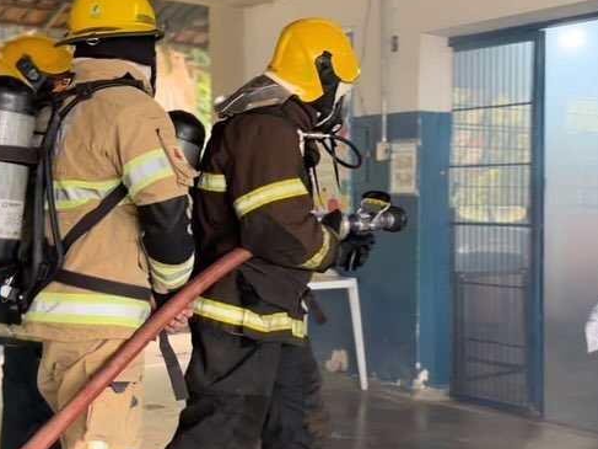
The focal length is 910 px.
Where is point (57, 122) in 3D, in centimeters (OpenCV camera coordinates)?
(-69, -29, 266)

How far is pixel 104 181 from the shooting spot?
258cm

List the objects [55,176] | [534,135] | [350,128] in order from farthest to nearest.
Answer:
[350,128], [534,135], [55,176]

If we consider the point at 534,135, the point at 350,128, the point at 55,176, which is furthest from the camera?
the point at 350,128

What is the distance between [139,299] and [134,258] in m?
0.12

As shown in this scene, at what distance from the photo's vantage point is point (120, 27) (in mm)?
2738

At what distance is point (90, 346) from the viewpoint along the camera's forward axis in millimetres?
2579

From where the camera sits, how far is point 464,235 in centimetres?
560

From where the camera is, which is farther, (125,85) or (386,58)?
(386,58)

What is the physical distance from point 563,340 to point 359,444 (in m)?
3.52

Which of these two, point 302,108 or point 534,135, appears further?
point 534,135

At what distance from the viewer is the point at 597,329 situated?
187 inches

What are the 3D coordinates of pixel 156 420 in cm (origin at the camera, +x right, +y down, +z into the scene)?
(-79, 108, 507)

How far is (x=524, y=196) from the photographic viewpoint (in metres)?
5.25

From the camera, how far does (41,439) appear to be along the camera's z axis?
2402mm

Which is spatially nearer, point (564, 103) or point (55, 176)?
point (55, 176)

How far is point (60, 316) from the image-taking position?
8.40ft

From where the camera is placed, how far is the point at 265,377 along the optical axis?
9.58 ft

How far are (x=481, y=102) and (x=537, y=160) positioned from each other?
57 centimetres

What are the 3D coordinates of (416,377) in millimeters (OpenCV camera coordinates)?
(736, 951, 5653)

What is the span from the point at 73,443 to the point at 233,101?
118 cm

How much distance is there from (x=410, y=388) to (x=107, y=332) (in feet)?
11.2

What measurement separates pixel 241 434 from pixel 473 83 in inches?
133
